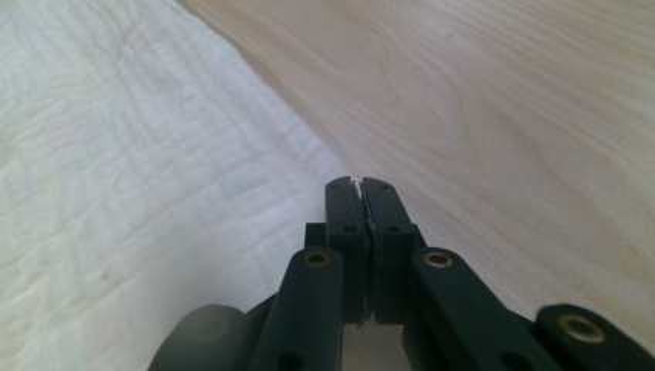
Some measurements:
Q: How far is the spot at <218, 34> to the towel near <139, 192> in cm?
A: 9.1
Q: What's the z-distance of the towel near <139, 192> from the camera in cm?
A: 13.4
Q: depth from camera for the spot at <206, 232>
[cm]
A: 10.3
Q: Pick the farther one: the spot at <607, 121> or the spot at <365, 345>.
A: spot at <607, 121>
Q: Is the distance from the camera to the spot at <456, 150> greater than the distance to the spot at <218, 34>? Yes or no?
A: No
